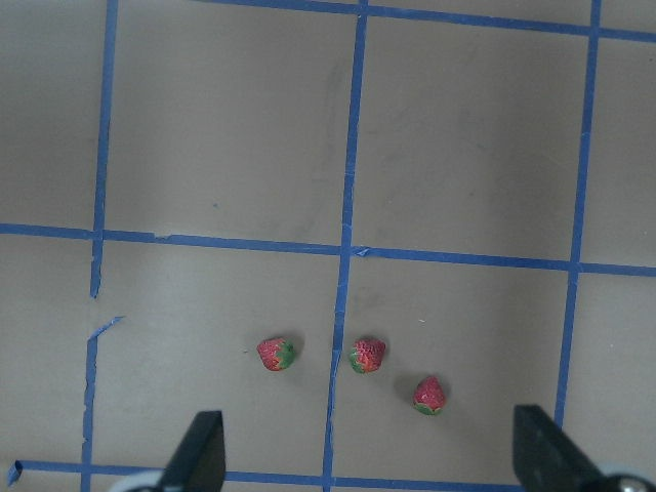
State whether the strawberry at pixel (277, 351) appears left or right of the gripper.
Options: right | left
left

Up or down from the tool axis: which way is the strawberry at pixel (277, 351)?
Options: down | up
down

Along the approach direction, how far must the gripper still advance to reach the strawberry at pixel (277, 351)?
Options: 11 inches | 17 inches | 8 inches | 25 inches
11 inches

